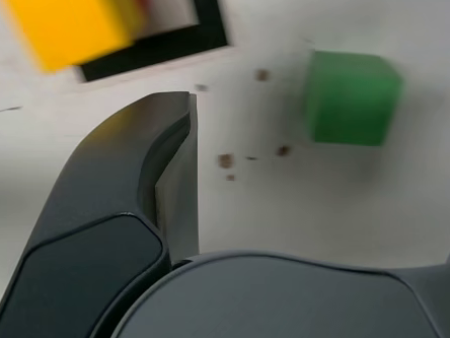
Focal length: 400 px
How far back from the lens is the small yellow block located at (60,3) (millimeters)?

152 millimeters.

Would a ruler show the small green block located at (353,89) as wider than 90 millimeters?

No.

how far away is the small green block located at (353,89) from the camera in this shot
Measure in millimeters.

212 millimeters.

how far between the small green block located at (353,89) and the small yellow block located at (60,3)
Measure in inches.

6.0 inches.

